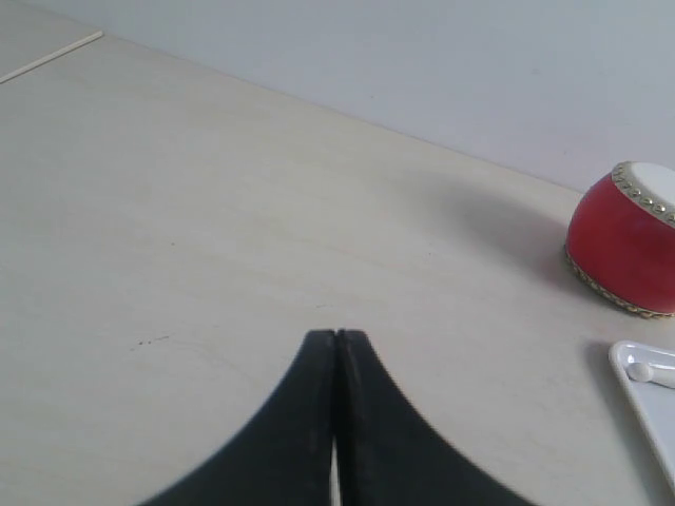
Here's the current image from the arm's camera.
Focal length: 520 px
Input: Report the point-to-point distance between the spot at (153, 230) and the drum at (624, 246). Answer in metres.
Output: As the crow flies, the spot at (153, 230) to the drum at (624, 246) is 0.397 meters.
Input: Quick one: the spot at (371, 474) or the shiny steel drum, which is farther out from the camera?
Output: I don't see a shiny steel drum.
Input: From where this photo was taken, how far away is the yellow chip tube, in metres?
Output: There isn't a yellow chip tube in this view.
